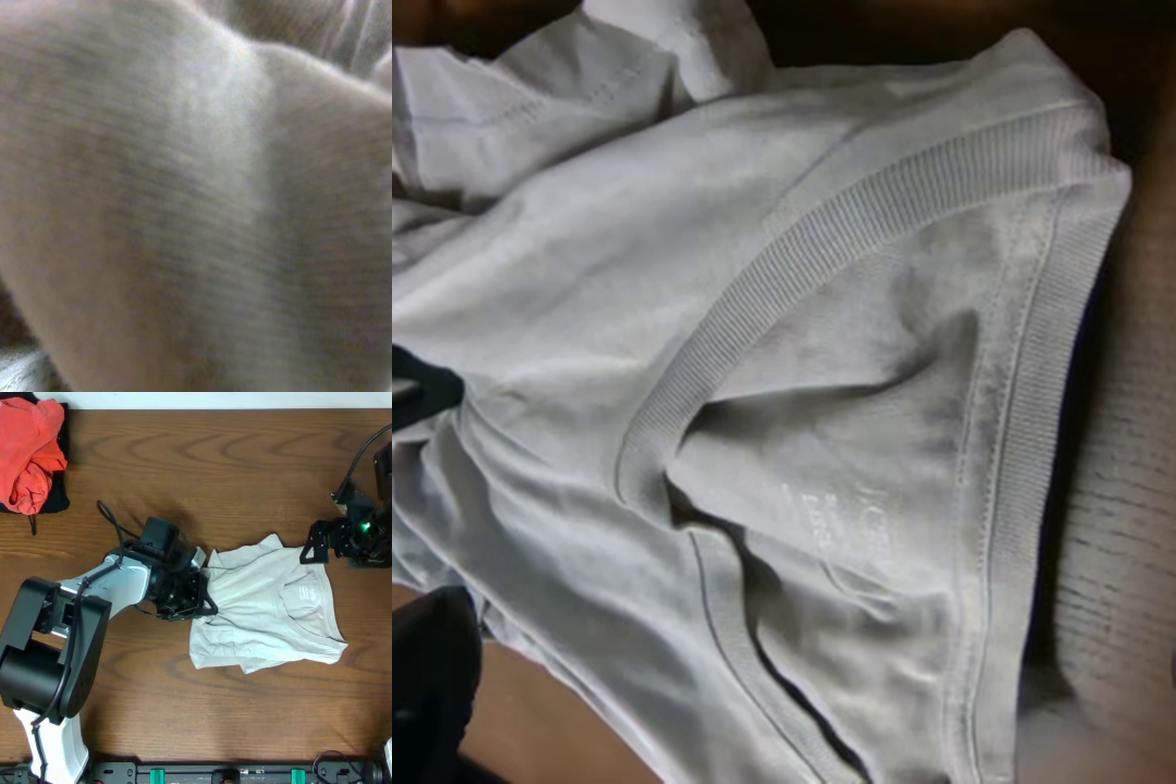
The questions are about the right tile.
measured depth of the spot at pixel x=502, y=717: 37.6 centimeters
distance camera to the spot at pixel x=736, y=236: 17.4 centimeters
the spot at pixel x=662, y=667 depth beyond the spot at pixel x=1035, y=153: 10.5 centimeters
